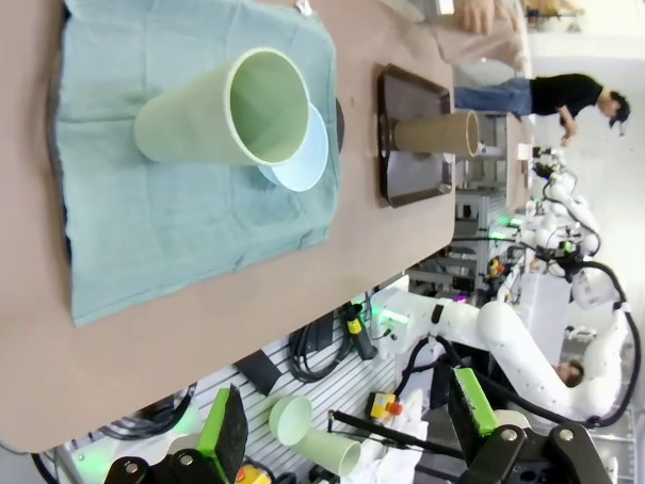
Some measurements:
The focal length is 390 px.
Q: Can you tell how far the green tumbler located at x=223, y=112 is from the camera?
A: 0.235 m.
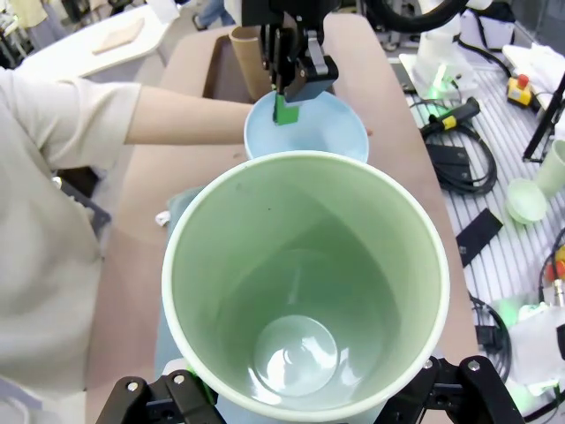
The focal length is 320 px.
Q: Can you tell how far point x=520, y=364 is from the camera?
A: 0.410 m.
